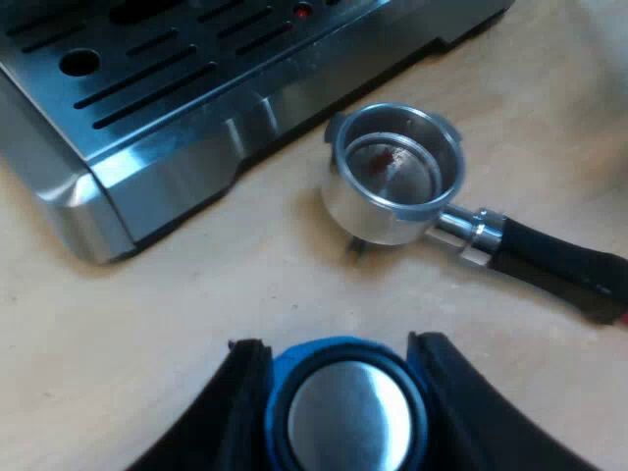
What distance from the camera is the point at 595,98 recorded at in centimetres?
38.0

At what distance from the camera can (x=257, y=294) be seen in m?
0.290

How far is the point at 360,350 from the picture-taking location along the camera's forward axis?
0.090m

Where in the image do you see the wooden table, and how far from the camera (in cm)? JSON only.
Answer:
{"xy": [197, 295], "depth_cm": 28.8}

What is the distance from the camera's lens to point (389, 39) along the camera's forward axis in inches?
13.01

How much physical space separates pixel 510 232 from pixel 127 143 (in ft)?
0.584

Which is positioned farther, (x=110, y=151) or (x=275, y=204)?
(x=275, y=204)

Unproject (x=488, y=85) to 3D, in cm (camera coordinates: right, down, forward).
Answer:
(10.5, -10.4, 37.9)

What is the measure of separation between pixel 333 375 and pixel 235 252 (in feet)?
0.717

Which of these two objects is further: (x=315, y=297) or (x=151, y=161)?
(x=315, y=297)

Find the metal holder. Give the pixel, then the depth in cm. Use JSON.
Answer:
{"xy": [397, 172], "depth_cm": 28.0}

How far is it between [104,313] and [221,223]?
72mm

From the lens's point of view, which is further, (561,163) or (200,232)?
(561,163)

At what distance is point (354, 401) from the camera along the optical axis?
8.7 centimetres

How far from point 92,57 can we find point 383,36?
0.493 ft

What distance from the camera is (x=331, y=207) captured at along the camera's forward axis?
0.268 m

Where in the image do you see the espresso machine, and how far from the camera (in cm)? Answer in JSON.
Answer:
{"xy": [148, 98], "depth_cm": 27.7}

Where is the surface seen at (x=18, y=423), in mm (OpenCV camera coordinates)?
(-127, 72, 250)

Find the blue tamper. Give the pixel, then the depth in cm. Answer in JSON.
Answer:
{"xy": [348, 423], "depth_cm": 8.6}

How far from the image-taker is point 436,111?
36.4cm

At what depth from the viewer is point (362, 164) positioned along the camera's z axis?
10.93 inches
